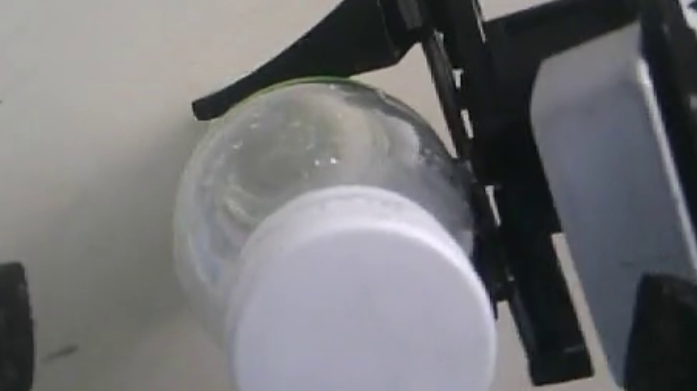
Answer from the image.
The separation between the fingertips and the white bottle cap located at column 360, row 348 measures 0.7 in.
